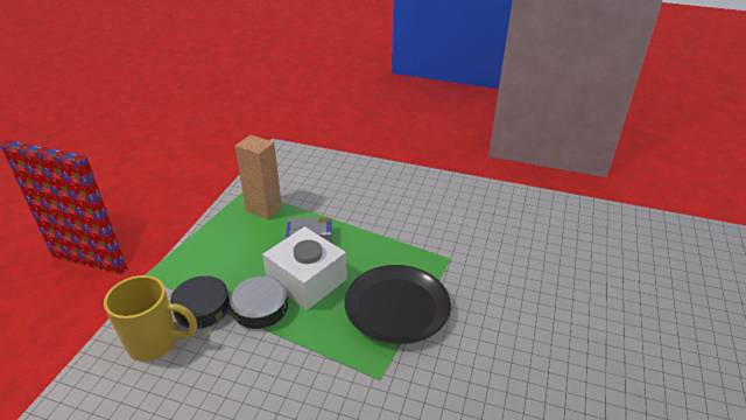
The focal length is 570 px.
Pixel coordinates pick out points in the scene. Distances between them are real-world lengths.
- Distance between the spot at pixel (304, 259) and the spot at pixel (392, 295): 151mm
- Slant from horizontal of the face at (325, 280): 90°
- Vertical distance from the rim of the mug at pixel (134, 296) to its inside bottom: 95mm
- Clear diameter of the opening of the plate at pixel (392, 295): 159mm
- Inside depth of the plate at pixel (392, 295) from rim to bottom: 11mm
